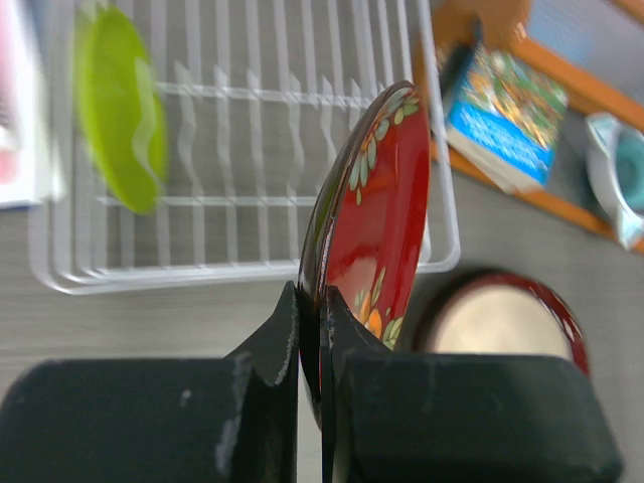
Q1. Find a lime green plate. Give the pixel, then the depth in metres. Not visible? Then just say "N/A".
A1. (119,121), 0.27 m

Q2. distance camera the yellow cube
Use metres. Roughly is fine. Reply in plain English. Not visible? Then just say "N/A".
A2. N/A

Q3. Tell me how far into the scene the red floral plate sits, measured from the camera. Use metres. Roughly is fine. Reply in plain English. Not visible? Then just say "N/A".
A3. The red floral plate lies at roughly 0.19 m from the camera.

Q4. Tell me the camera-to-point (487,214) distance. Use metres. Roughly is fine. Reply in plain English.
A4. In this image, the depth of point (487,214) is roughly 0.49 m.

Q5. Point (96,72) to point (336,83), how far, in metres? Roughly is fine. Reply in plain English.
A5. The direct distance between point (96,72) and point (336,83) works out to 0.27 m.

